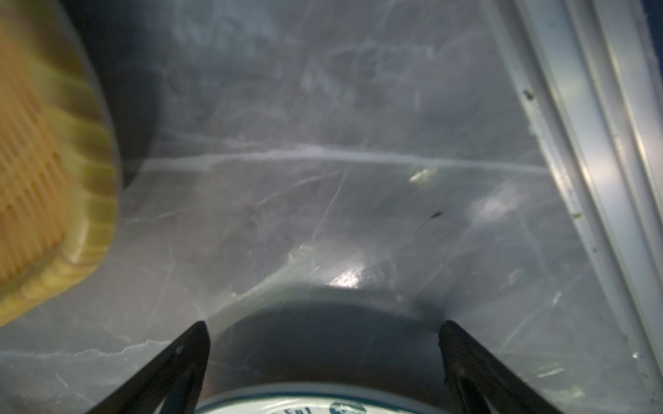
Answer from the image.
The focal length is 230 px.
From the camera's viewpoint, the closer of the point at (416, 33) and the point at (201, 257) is the point at (416, 33).
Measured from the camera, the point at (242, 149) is 0.084 metres away.
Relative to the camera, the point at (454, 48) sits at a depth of 0.066 metres.
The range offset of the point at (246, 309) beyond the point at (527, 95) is 0.041 metres.
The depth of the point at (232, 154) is 0.085 metres.
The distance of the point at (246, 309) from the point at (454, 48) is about 0.122 metres.
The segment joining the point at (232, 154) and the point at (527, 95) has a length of 0.095 metres.
